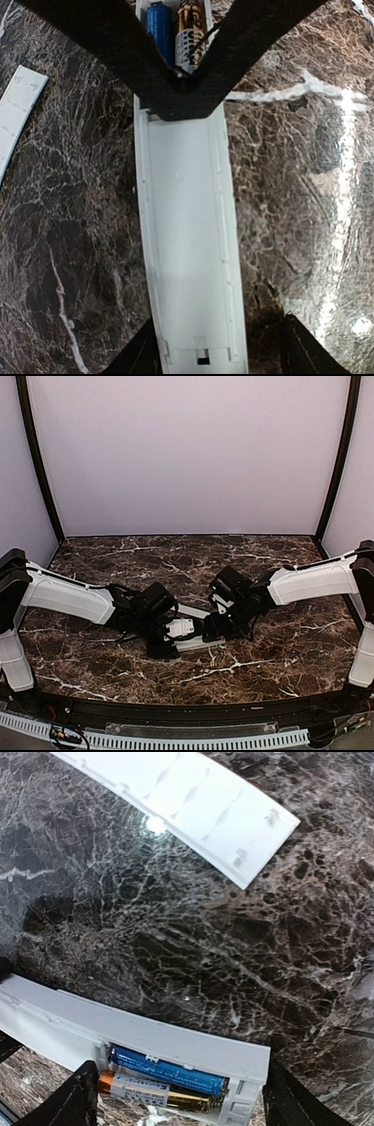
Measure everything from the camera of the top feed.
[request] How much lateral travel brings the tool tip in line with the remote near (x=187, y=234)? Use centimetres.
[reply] Approximately 1.1 centimetres to the left.
